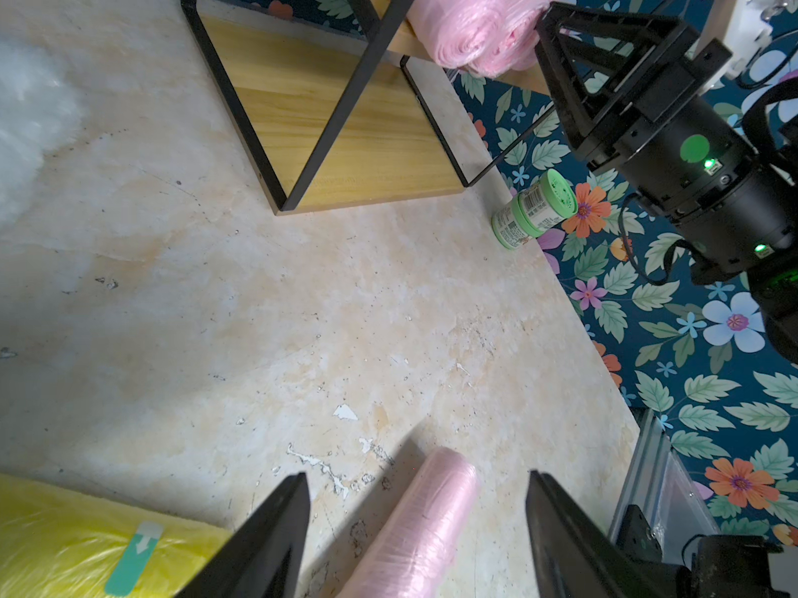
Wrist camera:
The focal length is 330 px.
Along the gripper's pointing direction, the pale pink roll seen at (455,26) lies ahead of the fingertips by 0.157 m.
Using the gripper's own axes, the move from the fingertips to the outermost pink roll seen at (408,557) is 0.010 m left, 0.150 m down and 0.062 m forward.
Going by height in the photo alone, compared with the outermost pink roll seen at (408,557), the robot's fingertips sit higher.
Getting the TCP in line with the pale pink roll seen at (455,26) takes 0.017 m right and 0.130 m up.
